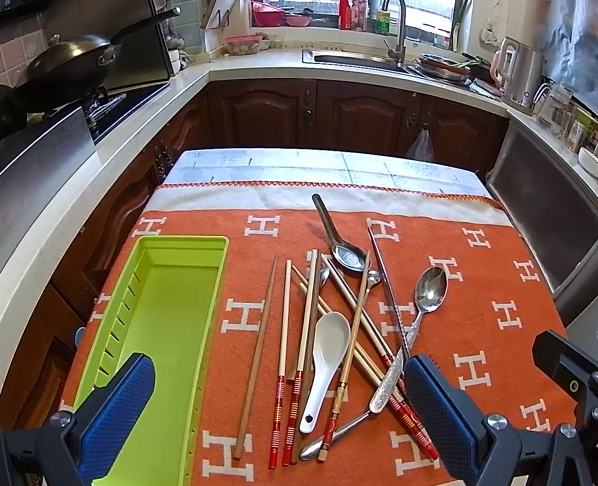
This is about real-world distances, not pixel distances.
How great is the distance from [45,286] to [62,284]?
0.199 ft

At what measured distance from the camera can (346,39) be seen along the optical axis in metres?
1.181

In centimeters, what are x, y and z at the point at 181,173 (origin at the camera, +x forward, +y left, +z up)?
(53.1, 22.2, 13.8)

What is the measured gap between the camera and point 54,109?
1.622ft

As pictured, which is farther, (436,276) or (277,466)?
(436,276)

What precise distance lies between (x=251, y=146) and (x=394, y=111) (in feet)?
1.698

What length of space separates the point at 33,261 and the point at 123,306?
12.4cm

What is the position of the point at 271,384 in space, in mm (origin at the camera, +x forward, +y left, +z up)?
(260, 24, -134)

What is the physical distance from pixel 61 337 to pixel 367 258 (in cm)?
42.4

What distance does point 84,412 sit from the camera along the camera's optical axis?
0.060 m

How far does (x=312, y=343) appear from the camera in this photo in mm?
283

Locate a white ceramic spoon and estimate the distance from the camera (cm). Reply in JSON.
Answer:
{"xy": [326, 361], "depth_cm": 27.5}

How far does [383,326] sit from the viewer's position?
312 mm

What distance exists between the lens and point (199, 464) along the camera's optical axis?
0.196 metres

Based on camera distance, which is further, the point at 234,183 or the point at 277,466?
the point at 234,183

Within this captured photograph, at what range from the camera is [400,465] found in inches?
7.98

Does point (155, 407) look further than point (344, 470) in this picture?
Yes

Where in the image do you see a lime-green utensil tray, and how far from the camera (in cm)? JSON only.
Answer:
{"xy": [161, 332], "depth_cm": 28.9}

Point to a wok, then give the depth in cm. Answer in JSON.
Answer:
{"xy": [74, 60], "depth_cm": 40.1}

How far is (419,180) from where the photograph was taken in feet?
1.798
